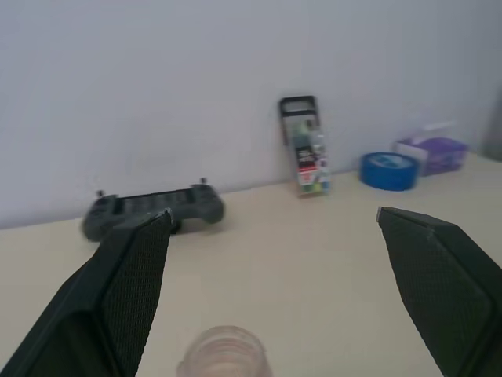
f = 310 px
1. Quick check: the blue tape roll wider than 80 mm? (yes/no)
yes
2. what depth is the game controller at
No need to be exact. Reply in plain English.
The game controller sits 513 mm from the camera.
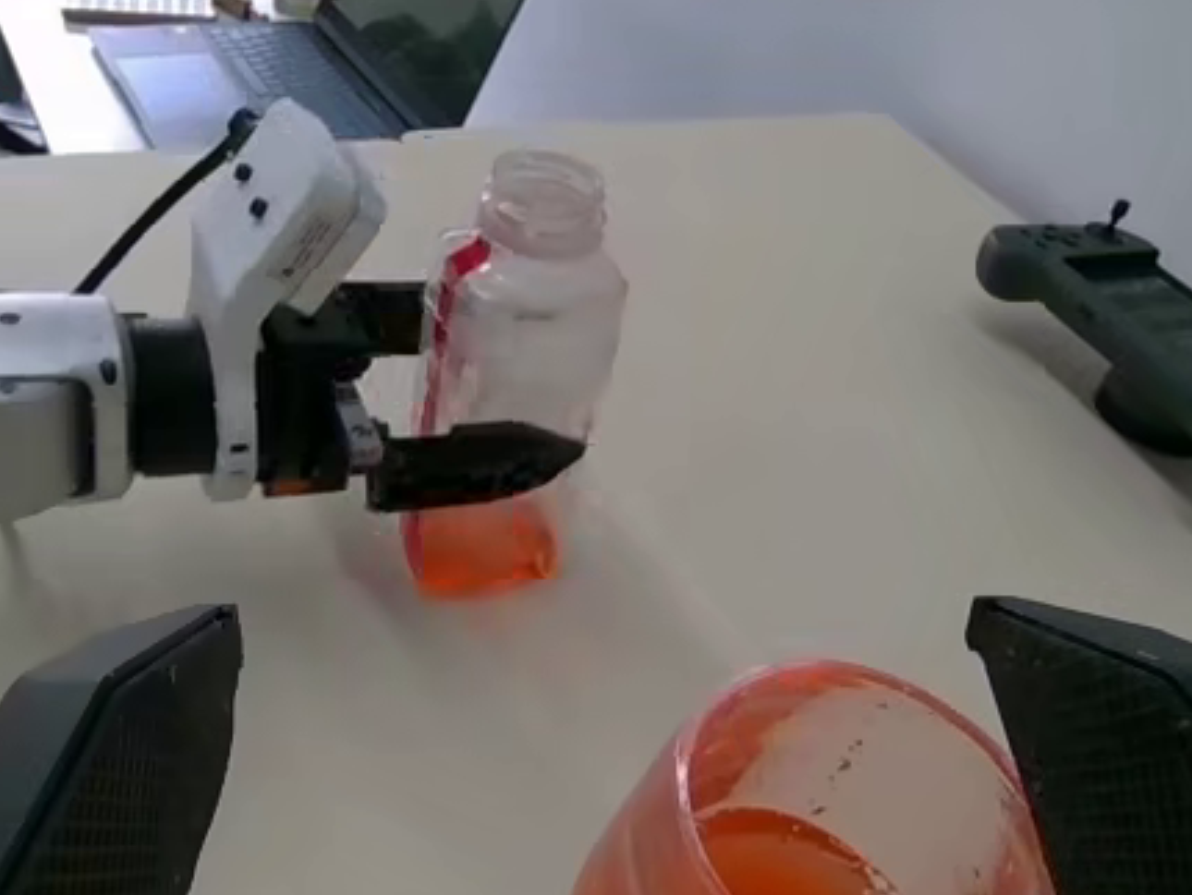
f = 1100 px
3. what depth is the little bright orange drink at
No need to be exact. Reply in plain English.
The little bright orange drink sits 397 mm from the camera.
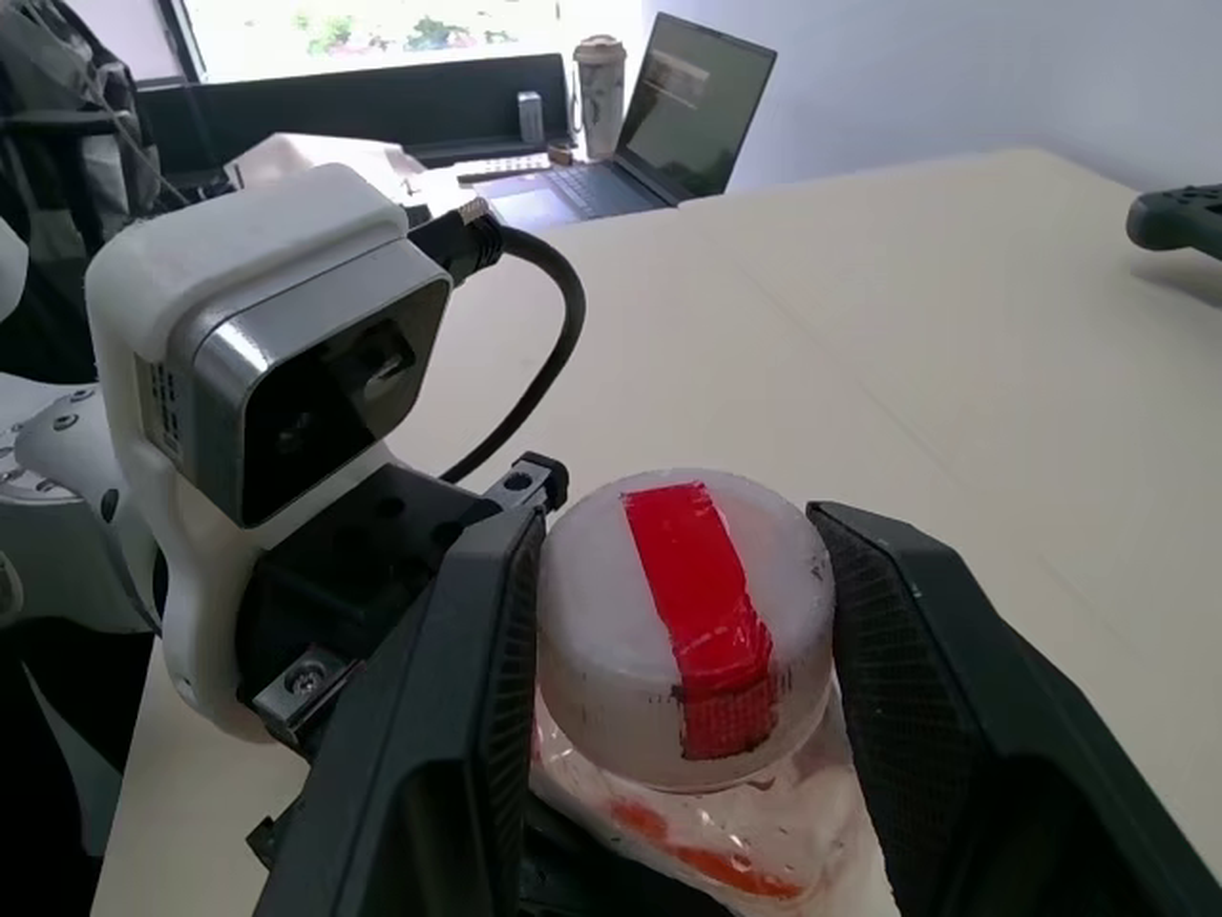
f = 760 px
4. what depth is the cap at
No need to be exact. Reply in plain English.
The cap sits 81 mm from the camera.
